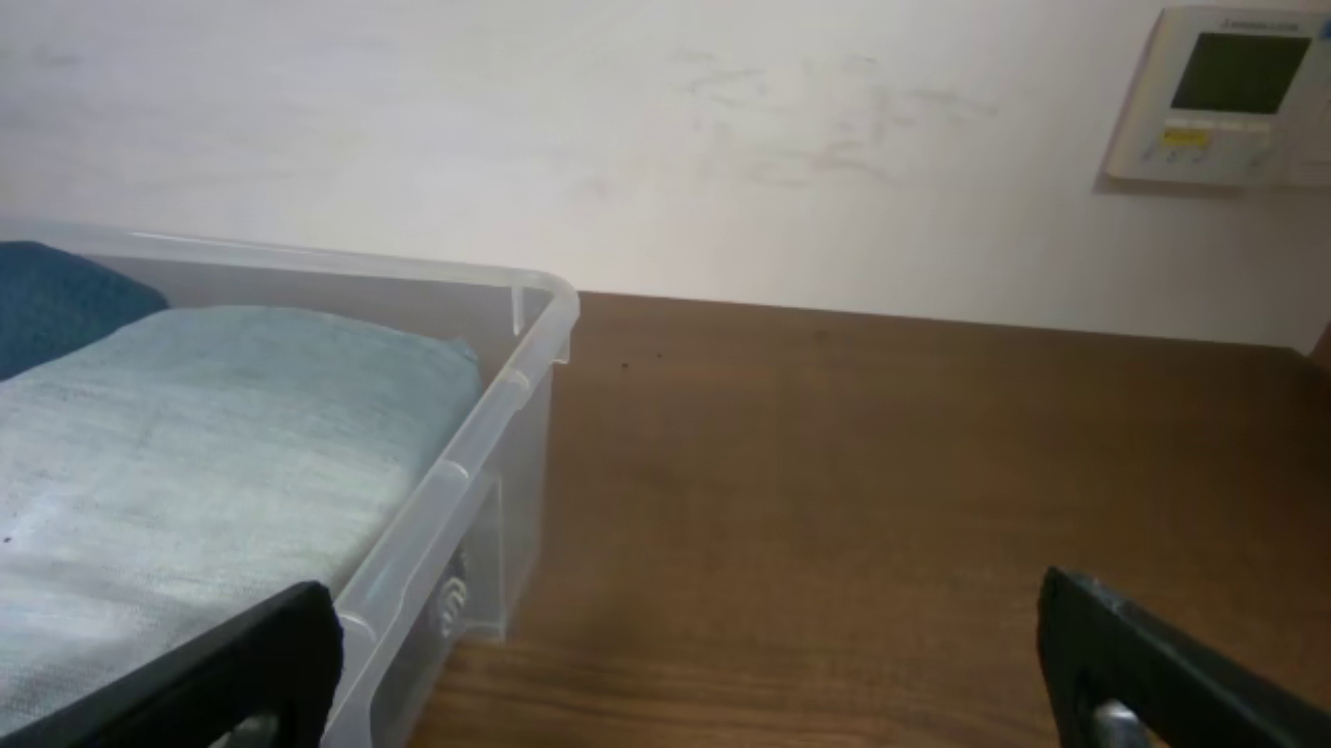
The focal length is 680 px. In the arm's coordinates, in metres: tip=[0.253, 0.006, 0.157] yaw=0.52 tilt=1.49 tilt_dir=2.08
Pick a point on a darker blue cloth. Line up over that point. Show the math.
Darker blue cloth: pixel (71, 300)
Going straight down, the gripper lands: below the picture
Error right in the picture ≈ -0.247 m
Error up in the picture ≈ 0.193 m
Picture right, in the arm's axes = (cos(yaw), sin(yaw)) = (cos(0.52), sin(0.52)) = (0.868, 0.497)
Picture up, in the arm's axes = (-sin(yaw), cos(yaw)) = (-0.497, 0.868)
Move = error right × picture right + error up × picture up = -0.247 × (0.868, 0.497) + 0.193 × (-0.497, 0.868) = (-0.310, 0.045) m
Goal = tip + move = (0.253, 0.006) + (-0.310, 0.045) = (-0.057, 0.051) m
Distance to move = √((-0.310)² + 0.045²) = 0.313 m
Already lined up (within 0.02 m)? 0.313 ≥ 0.02, so no
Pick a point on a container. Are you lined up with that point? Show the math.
Container: pixel (502, 308)
Going straight down, the gripper lands: below the picture
Error right in the picture ≈ -0.070 m
Error up in the picture ≈ 0.214 m
Picture right, in the arm's axes = (cos(yaw), sin(yaw)) = (cos(0.52), sin(0.52)) = (0.868, 0.497)
Picture up, in the arm's axes = (-sin(yaw), cos(yaw)) = (-0.497, 0.868)
Move = error right × picture right + error up × picture up = -0.070 × (0.868, 0.497) + 0.214 × (-0.497, 0.868) = (-0.167, 0.151) m
Goal = tip + move = (0.253, 0.006) + (-0.167, 0.151) = (0.086, 0.157) m
Distance to move = √((-0.167)² + 0.151²) = 0.225 m
Lined up (within 0.02 m)? 0.225 ≥ 0.02, so no
